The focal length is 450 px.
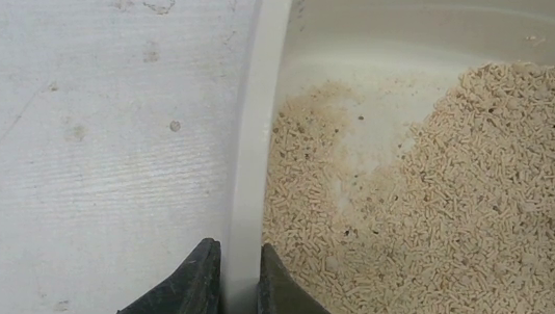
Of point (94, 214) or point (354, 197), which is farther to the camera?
point (94, 214)

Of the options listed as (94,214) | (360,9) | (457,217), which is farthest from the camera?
(94,214)

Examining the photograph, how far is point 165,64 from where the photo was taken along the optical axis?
285mm

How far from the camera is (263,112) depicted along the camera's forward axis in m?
0.125

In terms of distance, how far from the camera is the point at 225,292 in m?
0.111

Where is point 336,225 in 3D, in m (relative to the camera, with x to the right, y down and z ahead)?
(0.028, 0.034, 0.219)

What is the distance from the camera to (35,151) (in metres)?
0.264

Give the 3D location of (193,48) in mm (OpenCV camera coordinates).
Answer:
(-53, -68, 290)

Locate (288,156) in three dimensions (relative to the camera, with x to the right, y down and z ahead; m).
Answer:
(0.005, 0.000, 0.219)

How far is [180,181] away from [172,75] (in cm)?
6.7

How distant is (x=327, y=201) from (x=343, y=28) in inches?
3.29

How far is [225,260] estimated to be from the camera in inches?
4.46

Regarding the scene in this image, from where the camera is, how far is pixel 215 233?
0.890 ft

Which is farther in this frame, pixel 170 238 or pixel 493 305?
pixel 170 238

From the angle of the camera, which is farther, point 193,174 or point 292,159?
point 193,174

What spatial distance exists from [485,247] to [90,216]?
22.4 cm

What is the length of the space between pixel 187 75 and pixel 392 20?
0.128 meters

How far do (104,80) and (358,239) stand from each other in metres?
0.180

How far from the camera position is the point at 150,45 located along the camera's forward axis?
28.6 cm

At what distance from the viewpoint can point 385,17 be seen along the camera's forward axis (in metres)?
0.224

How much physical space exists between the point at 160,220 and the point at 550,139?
0.229 meters

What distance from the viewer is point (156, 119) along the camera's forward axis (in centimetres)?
27.8

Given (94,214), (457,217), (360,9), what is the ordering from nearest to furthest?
(360,9) → (457,217) → (94,214)
